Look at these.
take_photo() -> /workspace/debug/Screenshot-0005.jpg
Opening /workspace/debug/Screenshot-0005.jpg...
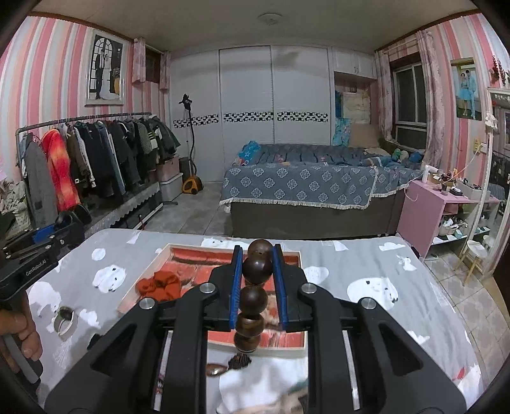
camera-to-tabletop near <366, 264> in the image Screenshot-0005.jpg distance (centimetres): 38.9
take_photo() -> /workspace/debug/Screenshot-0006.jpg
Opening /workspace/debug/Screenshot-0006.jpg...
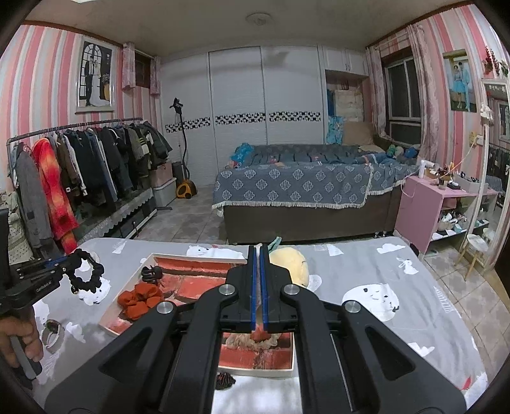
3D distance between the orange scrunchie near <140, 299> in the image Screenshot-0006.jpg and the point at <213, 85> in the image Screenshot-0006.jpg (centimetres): 349.3
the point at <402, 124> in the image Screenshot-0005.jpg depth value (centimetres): 242.0
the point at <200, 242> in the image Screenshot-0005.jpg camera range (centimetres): 52.8
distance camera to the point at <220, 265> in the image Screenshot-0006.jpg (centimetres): 41.1
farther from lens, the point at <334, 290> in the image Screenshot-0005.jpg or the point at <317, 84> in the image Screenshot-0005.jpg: point at <317, 84> in the image Screenshot-0005.jpg
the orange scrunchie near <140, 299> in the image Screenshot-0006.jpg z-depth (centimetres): 28.6
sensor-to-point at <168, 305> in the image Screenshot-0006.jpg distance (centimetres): 6.4
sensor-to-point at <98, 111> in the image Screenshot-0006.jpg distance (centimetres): 164.1
